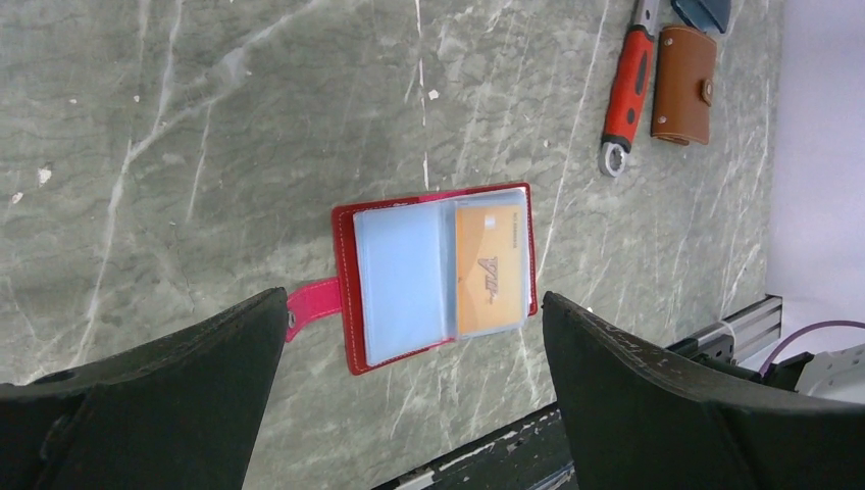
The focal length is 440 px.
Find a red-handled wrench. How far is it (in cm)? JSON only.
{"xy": [634, 60], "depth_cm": 38.4}
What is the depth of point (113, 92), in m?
0.193
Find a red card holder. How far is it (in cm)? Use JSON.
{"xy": [325, 298], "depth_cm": 25.6}
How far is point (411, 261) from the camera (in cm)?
27.6
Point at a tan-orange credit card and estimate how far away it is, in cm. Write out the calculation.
Location: (491, 296)
Edge pixels: (489, 206), (491, 328)
Span in pixels = √((491 − 489)² + (328 − 206)²) = 122 px
Physical span ≈ 8.5 cm
Depth = focal length × physical span ÷ span in pixels = 440 × 8.5 ÷ 122 = 30.7 cm
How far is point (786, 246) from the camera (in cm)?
67.0
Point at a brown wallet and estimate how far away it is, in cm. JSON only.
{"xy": [685, 46], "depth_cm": 41.9}
